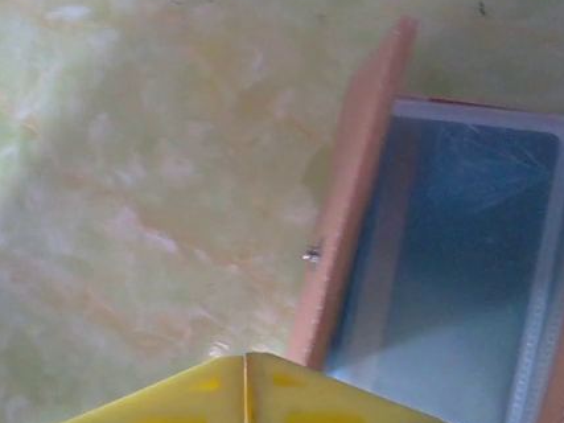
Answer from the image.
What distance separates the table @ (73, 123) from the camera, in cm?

23.5 cm

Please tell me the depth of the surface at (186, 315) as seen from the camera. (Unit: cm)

20.6 cm

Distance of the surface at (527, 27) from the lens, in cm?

15.5 cm

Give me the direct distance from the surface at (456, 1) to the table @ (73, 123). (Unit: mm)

172 mm

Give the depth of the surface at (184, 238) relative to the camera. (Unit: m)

0.207 m

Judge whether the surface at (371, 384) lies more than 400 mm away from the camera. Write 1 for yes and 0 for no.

0

